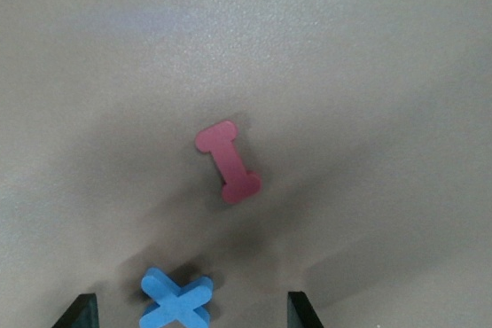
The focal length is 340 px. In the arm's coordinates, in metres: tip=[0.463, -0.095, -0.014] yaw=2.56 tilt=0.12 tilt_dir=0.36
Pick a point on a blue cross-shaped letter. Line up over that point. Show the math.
Blue cross-shaped letter: pixel (176, 302)
Where the gripper would land: (192, 300)
Error right in the image: about -0.005 m
Error up in the image: about 0.006 m
Image right, in the arm's axes = (cos(yaw), sin(yaw)) = (cos(2.56), sin(2.56)) = (-0.836, 0.549)
Image up, in the arm's axes = (-sin(yaw), cos(yaw)) = (-0.549, -0.836)
Move = error right * image right + error up * image up = -0.005 * (-0.836, 0.549) + 0.006 * (-0.549, -0.836) = (0.001, -0.008) m
Goal = tip + move = (0.463, -0.095) + (0.001, -0.008) = (0.464, -0.103) m
Length of the move = sqrt(0.001^2 + (-0.008)^2) = 0.008 m
Lined up already (within 0.02 m)? 0.008 < 0.02, so yes
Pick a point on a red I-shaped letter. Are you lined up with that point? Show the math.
Red I-shaped letter: pixel (214, 140)
Where the gripper would land: (192, 300)
Error right in the image: about 0.012 m
Error up in the image: about 0.078 m
Image right, in the arm's axes = (cos(yaw), sin(yaw)) = (cos(2.56), sin(2.56)) = (-0.836, 0.549)
Image up, in the arm's axes = (-sin(yaw), cos(yaw)) = (-0.549, -0.836)
Move = error right * image right + error up * image up = 0.012 * (-0.836, 0.549) + 0.078 * (-0.549, -0.836) = (-0.053, -0.059) m
Goal = tip + move = (0.463, -0.095) + (-0.053, -0.059) = (0.410, -0.154) m
Length of the move = sqrt((-0.053)^2 + (-0.059)^2) = 0.079 m
Lined up (within 0.02 m)? 0.079 >= 0.02, so no
